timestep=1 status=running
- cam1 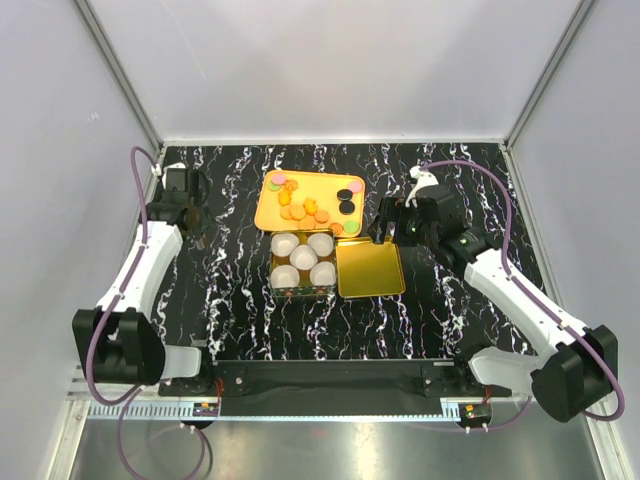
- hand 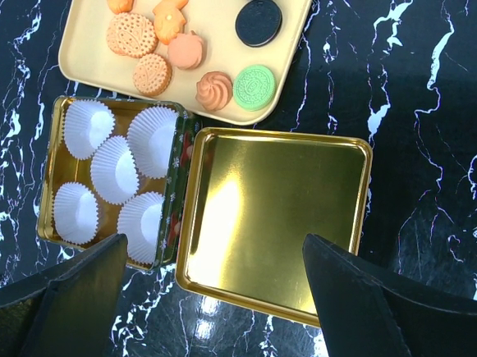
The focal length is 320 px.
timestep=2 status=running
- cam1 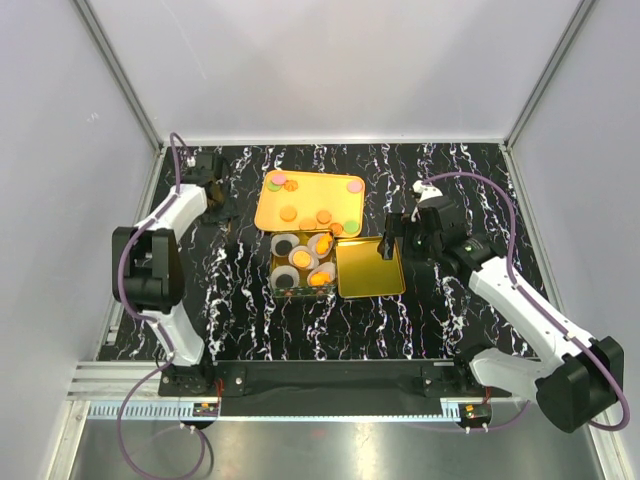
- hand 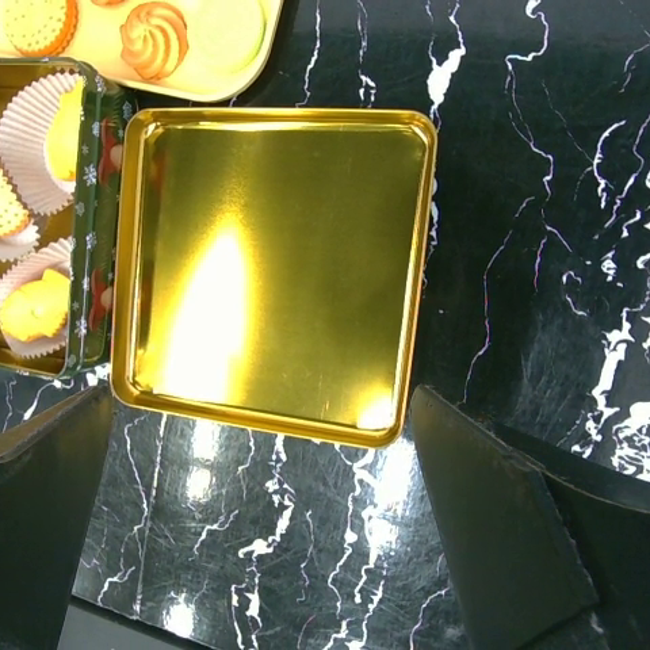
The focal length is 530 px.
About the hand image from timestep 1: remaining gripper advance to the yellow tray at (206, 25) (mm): 291
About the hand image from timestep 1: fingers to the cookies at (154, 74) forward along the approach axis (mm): 261
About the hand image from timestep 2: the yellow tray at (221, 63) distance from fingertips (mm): 216
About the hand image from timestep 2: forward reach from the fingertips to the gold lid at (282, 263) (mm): 141
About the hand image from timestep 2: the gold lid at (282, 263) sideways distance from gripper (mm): right 12
